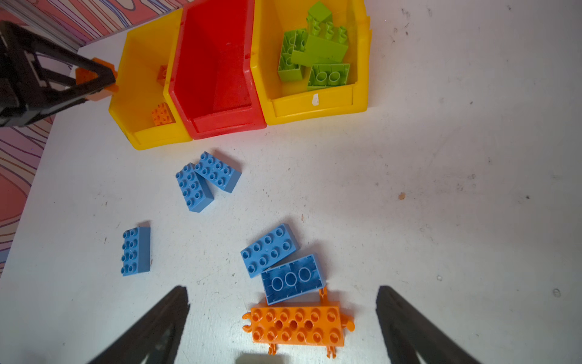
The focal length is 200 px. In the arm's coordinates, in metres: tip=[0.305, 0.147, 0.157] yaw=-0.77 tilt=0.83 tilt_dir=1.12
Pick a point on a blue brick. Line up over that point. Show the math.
Blue brick: at (296, 278)
Where the gripper would land: (325, 272)
Error right in the picture ≈ -0.030 m
Error up in the picture ≈ -0.006 m
Picture right, in the arm's axes = (cos(yaw), sin(yaw)) = (cos(-0.77), sin(-0.77)) = (0.718, -0.696)
Picture up, in the arm's axes = (-sin(yaw), cos(yaw)) = (0.696, 0.718)
Move = error right * picture right + error up * picture up = -0.030 * (0.718, -0.696) + (-0.006) * (0.696, 0.718) = (-0.026, 0.017) m
New position = tip + move = (0.305, 0.147) + (-0.026, 0.017) = (0.279, 0.164) m
Length of the move = sqrt((-0.026)^2 + 0.017^2) = 0.031 m
Already lined up (within 0.02 m)? 0.031 >= 0.02, so no
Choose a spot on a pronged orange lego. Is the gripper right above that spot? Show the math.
Pronged orange lego: at (298, 325)
Where the gripper would land: (325, 272)
Error right in the picture ≈ -0.030 m
Error up in the picture ≈ -0.047 m
Picture right, in the arm's axes = (cos(yaw), sin(yaw)) = (cos(-0.77), sin(-0.77)) = (0.718, -0.696)
Picture up, in the arm's axes = (-sin(yaw), cos(yaw)) = (0.696, 0.718)
Move = error right * picture right + error up * picture up = -0.030 * (0.718, -0.696) + (-0.047) * (0.696, 0.718) = (-0.054, -0.013) m
New position = tip + move = (0.305, 0.147) + (-0.054, -0.013) = (0.251, 0.134) m
Length of the move = sqrt((-0.054)^2 + (-0.013)^2) = 0.056 m
Lined up (within 0.02 m)? 0.056 >= 0.02, so no
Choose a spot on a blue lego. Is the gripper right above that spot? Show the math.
Blue lego: at (136, 237)
Where the gripper would land: (325, 272)
Error right in the picture ≈ -0.278 m
Error up in the picture ≈ 0.038 m
Picture right, in the arm's axes = (cos(yaw), sin(yaw)) = (cos(-0.77), sin(-0.77)) = (0.718, -0.696)
Picture up, in the arm's axes = (-sin(yaw), cos(yaw)) = (0.696, 0.718)
Move = error right * picture right + error up * picture up = -0.278 * (0.718, -0.696) + 0.038 * (0.696, 0.718) = (-0.173, 0.221) m
New position = tip + move = (0.305, 0.147) + (-0.173, 0.221) = (0.132, 0.368) m
Length of the move = sqrt((-0.173)^2 + 0.221^2) = 0.281 m
Lined up (within 0.02 m)? 0.281 >= 0.02, so no
